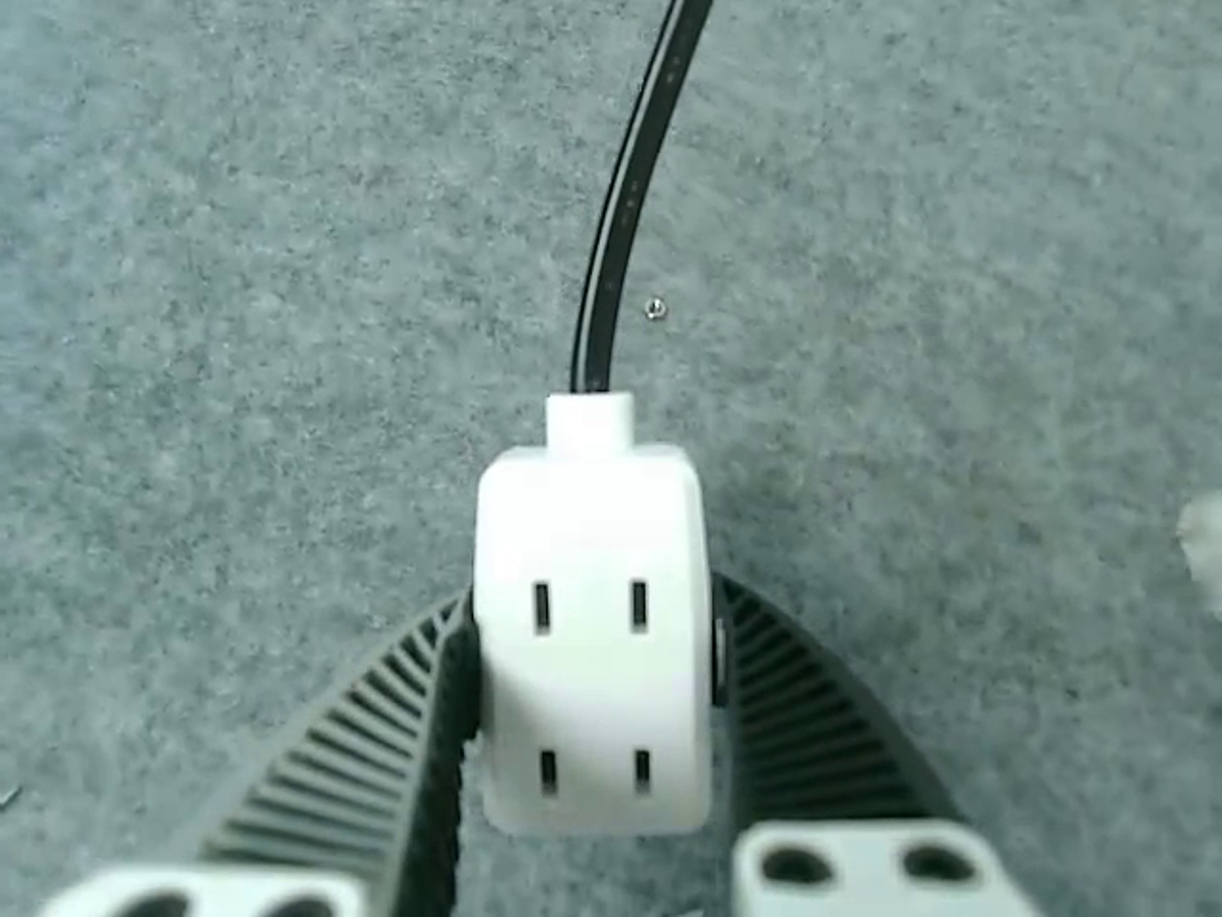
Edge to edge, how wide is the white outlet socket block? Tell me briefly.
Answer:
Just about 3.0 centimeters.
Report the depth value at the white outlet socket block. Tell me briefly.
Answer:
It's about 10.8 centimeters away.
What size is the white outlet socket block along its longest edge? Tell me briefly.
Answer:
I'd say 5.7 centimeters.
